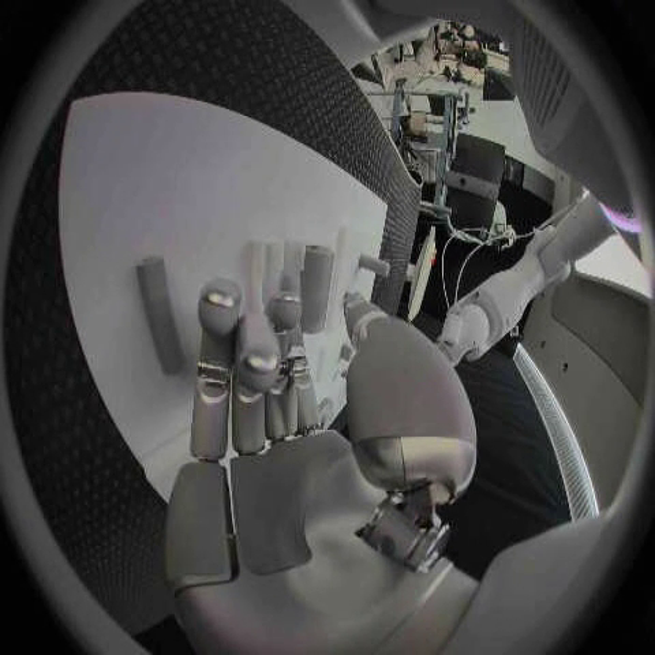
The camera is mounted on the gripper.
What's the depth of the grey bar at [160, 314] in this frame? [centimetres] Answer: Around 7.7 cm.
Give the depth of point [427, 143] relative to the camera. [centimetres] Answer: Around 80.0 cm.
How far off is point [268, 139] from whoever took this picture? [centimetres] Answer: Around 9.4 cm.
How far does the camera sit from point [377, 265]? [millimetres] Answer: Around 231 mm.
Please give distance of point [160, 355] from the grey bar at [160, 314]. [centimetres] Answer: Around 2.1 cm.
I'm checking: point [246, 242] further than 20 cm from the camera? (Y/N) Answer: N.
